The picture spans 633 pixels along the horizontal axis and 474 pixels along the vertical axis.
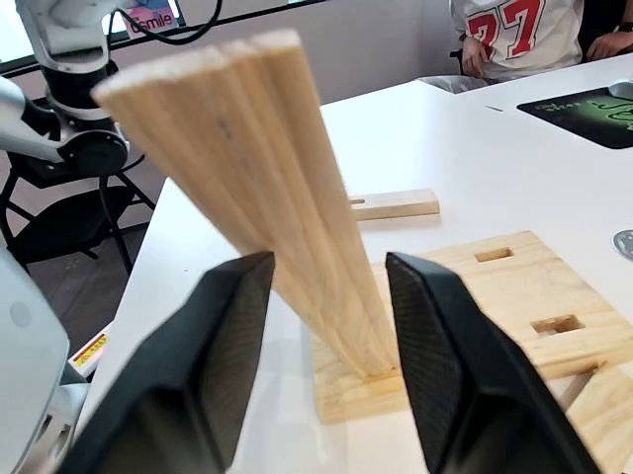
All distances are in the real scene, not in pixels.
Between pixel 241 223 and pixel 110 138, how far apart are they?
352 millimetres

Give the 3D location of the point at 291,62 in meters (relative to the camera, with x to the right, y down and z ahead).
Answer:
(-0.008, -0.048, 0.077)

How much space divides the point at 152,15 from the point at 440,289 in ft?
5.865

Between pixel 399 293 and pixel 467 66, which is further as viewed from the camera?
pixel 467 66

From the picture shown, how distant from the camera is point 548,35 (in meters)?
1.142

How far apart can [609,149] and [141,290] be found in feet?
2.270

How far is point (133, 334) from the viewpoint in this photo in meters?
0.320

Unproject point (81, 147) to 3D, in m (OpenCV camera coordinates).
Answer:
(-0.278, -0.118, 0.346)

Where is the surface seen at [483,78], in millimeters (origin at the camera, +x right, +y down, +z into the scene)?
(702, -754, 1317)

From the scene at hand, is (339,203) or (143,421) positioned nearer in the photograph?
(143,421)

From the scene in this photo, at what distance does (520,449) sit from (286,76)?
0.095 m

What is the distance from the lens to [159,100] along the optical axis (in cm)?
7.9

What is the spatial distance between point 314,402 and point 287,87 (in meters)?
0.218

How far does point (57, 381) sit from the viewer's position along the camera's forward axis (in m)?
0.246

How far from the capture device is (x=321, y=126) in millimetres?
91

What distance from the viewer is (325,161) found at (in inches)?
3.86

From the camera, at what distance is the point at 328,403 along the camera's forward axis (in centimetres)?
22.2

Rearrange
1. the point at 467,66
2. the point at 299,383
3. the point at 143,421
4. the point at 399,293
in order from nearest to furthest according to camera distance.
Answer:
the point at 143,421 < the point at 399,293 < the point at 299,383 < the point at 467,66

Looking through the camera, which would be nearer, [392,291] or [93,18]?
[392,291]

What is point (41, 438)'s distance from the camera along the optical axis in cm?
22.7

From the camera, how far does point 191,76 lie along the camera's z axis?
0.076 m

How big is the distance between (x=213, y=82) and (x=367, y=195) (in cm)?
35.2

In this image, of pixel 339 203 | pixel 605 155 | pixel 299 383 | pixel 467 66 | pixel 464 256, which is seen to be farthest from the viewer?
pixel 467 66
